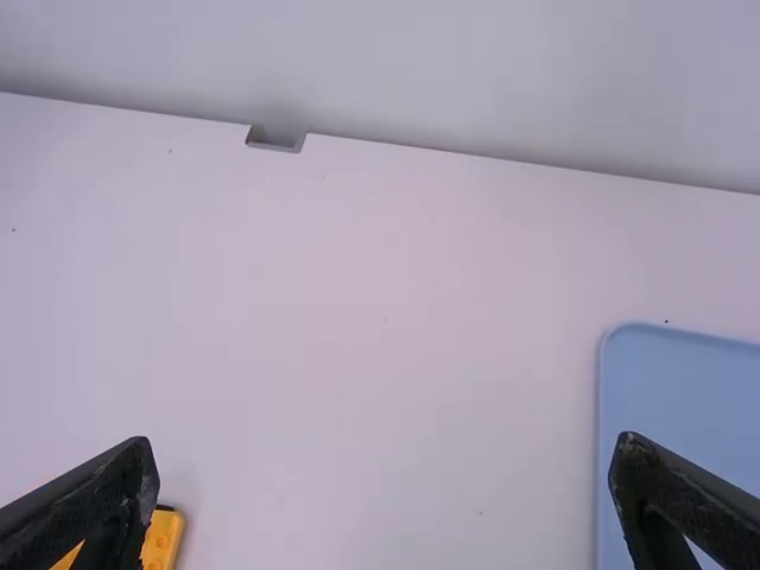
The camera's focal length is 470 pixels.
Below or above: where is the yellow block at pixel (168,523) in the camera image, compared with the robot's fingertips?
Below.

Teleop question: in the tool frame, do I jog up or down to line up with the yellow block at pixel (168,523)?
Down.

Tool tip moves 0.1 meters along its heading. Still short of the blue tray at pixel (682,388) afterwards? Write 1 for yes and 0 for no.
1

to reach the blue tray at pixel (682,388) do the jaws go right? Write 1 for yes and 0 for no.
1

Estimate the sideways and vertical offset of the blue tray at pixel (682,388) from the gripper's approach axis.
0.247 meters to the right / 0.167 meters down.

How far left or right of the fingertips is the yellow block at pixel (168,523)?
0.152 meters to the left.

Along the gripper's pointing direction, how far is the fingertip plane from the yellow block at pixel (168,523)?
~0.151 meters.

